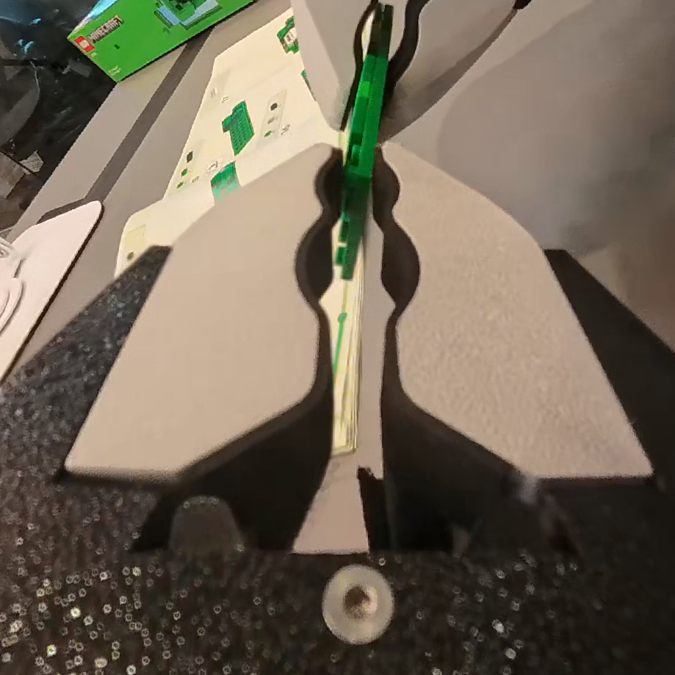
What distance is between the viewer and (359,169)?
4.94 inches

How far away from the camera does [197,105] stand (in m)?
0.477

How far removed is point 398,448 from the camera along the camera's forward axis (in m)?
0.079

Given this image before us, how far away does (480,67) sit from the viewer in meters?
0.261

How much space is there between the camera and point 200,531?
2.54 inches

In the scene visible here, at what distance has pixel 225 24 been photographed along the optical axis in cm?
55.3

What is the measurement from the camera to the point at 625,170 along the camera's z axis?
18.8cm
